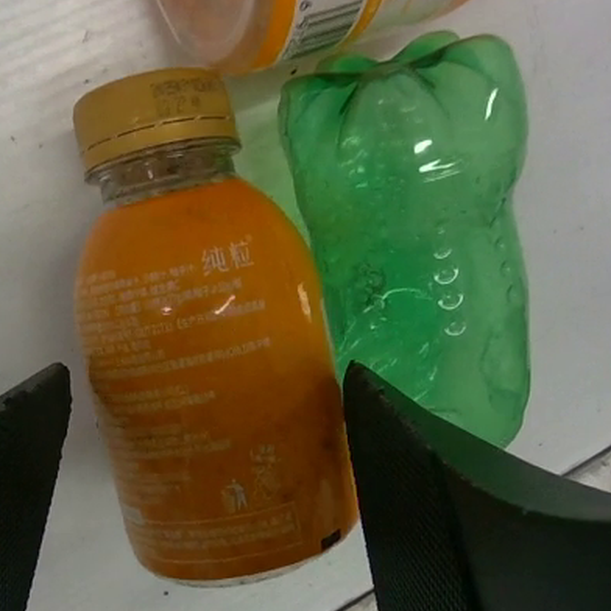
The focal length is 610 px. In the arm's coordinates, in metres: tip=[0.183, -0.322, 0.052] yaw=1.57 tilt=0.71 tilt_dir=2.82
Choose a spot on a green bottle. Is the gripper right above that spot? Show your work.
Green bottle: at (404, 147)
Where the gripper would land: (199, 409)
Gap right in the image ≈ 0.046 m
Gap up in the image ≈ 0.062 m
Image right, in the arm's axes = (cos(yaw), sin(yaw)) = (cos(1.57), sin(1.57)) = (0.001, 1.000)
Image up, in the arm's axes = (-sin(yaw), cos(yaw)) = (-1.000, 0.001)
Move = gap right * image right + gap up * image up = 0.046 * (0.001, 1.000) + 0.062 * (-1.000, 0.001) = (-0.062, 0.046) m
Target = tip + move = (0.183, -0.322) + (-0.062, 0.046) = (0.121, -0.276) m
Length of the move = sqrt((-0.062)^2 + 0.046^2) = 0.077 m
Lined up (within 0.02 m)? 0.077 >= 0.02, so no
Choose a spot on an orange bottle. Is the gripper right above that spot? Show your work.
Orange bottle: at (203, 331)
Where the gripper would land: (199, 409)
Gap right in the image ≈ -0.003 m
Gap up in the image ≈ 0.023 m
Image right, in the arm's axes = (cos(yaw), sin(yaw)) = (cos(1.57), sin(1.57)) = (0.001, 1.000)
Image up, in the arm's axes = (-sin(yaw), cos(yaw)) = (-1.000, 0.001)
Move = gap right * image right + gap up * image up = -0.003 * (0.001, 1.000) + 0.023 * (-1.000, 0.001) = (-0.023, -0.003) m
Target = tip + move = (0.183, -0.322) + (-0.023, -0.003) = (0.160, -0.325) m
Length of the move = sqrt((-0.023)^2 + (-0.003)^2) = 0.023 m
Lined up (within 0.02 m)? 0.023 >= 0.02, so no
